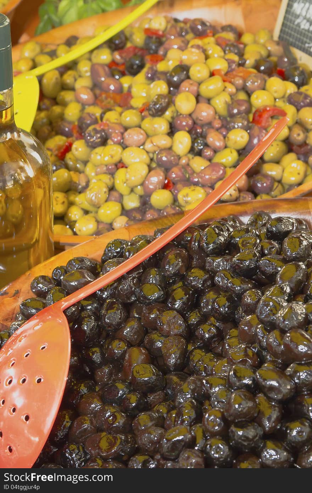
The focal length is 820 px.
| true width of the red pepper strip seen at (x=113, y=99) (mm) | 12 |
| true width of the chopped red pepper seen at (x=233, y=74) (mm) | 12 |
| the red pepper strip seen at (x=113, y=99) long side (mm) | 34 |
| direct distance the red pepper strip seen at (x=113, y=99)–the yellow-green olive seen at (x=190, y=194) (mm) | 160 |
| the chopped red pepper seen at (x=233, y=74) depth estimate (mm) | 761 |
| the chopped red pepper seen at (x=233, y=74) size along longest axis (mm) | 37 |
| the yellow-green olive seen at (x=190, y=194) major axis length (mm) | 24 |
